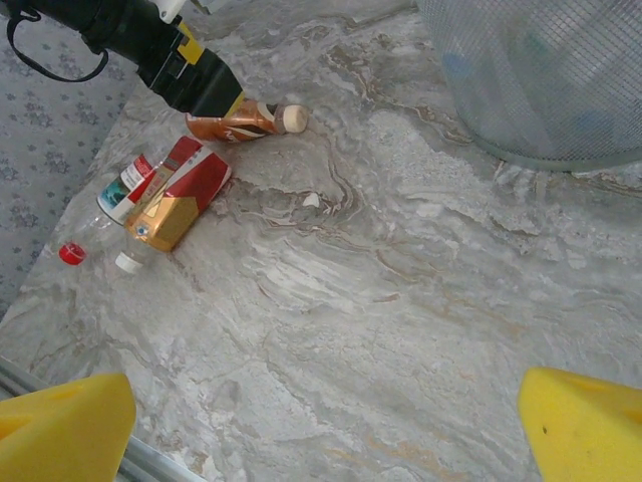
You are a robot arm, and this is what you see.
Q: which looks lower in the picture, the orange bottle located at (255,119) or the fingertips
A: The fingertips
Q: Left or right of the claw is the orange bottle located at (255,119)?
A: Left
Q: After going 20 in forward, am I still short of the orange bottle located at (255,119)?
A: No
